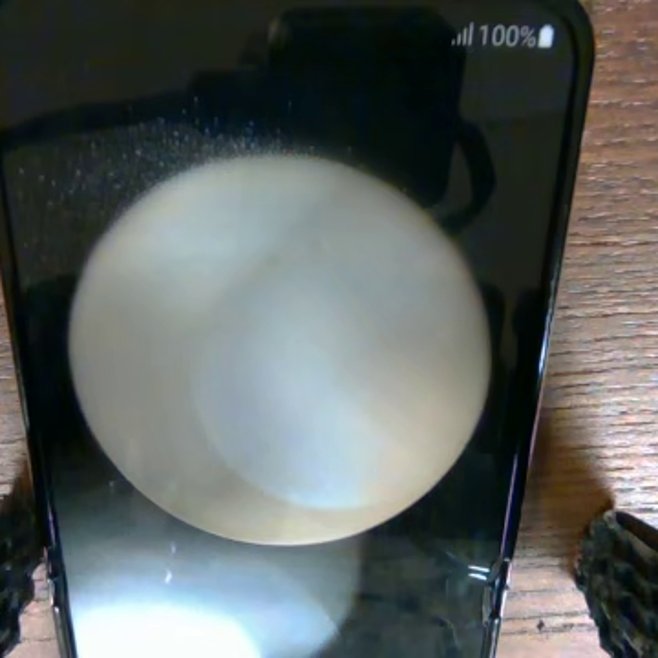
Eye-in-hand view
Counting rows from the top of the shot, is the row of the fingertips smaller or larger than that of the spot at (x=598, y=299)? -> The row number is larger for the fingertips.
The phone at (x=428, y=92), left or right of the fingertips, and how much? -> Best guess: 1.4 cm to the right.
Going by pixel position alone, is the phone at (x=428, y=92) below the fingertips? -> No.
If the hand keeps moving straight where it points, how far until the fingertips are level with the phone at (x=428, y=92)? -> I'd say 0.9 cm.
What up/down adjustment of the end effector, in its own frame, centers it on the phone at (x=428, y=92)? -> The gripper should go 6.6 cm up.
